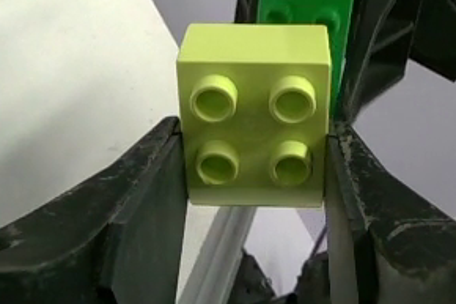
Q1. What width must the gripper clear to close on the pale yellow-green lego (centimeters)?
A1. 3.1cm.

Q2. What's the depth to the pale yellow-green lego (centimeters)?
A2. 12.5cm.

